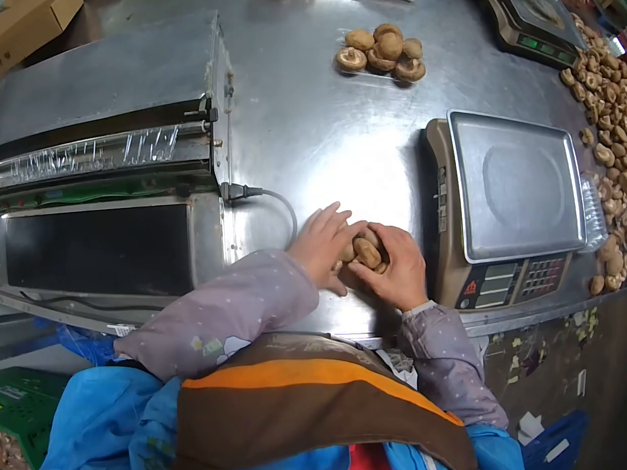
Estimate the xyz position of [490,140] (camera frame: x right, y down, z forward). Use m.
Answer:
(0.305, -0.154, 0.446)

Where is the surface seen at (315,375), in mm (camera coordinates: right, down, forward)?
(3, 111, 227)

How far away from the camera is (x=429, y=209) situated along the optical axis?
0.522 metres

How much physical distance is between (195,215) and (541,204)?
1.899ft

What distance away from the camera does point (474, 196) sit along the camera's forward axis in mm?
434

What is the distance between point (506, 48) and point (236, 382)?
92.1 centimetres

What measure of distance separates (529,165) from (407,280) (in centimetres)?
32.2

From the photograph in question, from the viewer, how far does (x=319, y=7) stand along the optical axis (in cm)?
55.0

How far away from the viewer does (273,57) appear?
0.533 m

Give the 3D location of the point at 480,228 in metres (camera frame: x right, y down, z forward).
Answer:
(0.261, -0.006, 0.431)

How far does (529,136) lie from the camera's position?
0.454 metres

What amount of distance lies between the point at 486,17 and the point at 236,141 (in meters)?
0.759

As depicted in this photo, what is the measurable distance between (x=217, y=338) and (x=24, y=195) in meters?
0.428

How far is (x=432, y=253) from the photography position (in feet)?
1.687

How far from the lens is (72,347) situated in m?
0.864

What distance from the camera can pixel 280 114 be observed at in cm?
52.7

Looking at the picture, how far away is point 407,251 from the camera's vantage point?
1.417ft
